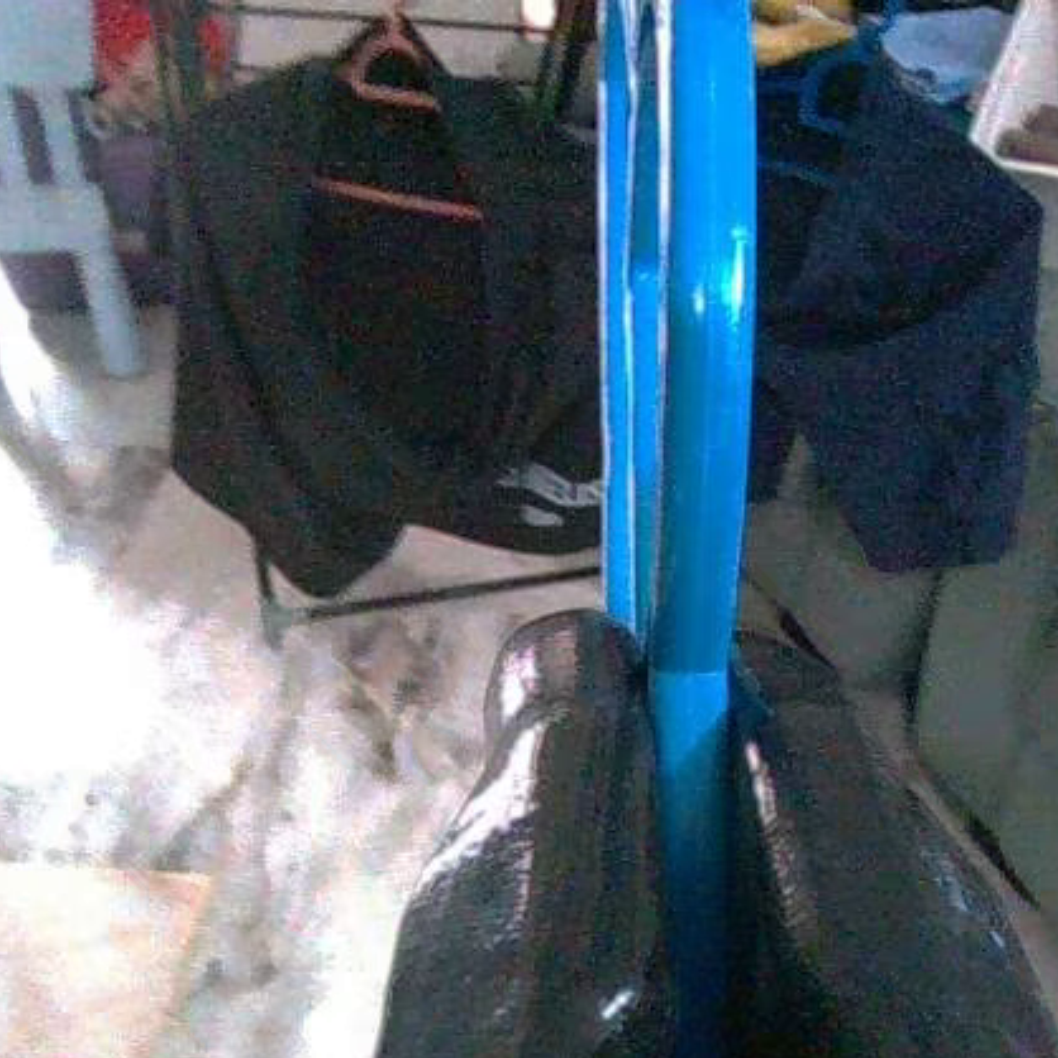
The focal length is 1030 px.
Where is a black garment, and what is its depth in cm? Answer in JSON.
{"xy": [350, 340], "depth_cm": 74.9}
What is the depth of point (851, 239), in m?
0.82
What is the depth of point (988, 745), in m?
1.03
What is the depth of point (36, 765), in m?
1.04
